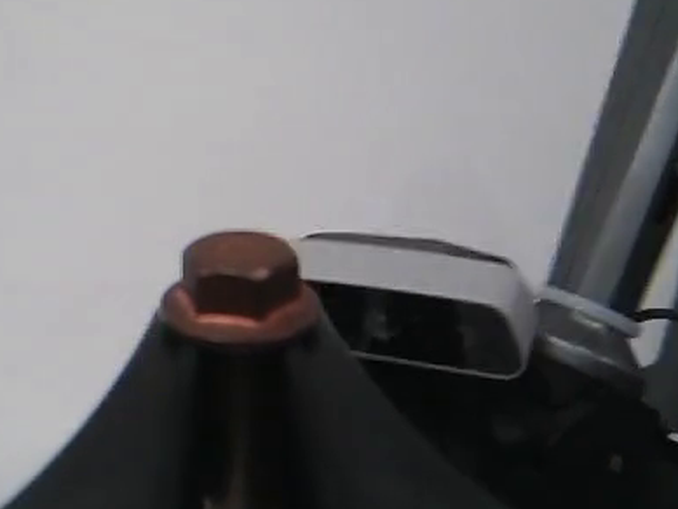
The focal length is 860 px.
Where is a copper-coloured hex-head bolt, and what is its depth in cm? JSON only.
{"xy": [239, 291], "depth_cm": 9.6}
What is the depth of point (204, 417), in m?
0.098
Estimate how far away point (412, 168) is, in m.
0.681
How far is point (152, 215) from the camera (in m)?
0.697
